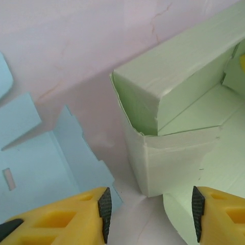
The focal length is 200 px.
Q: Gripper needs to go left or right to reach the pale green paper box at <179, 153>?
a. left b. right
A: b
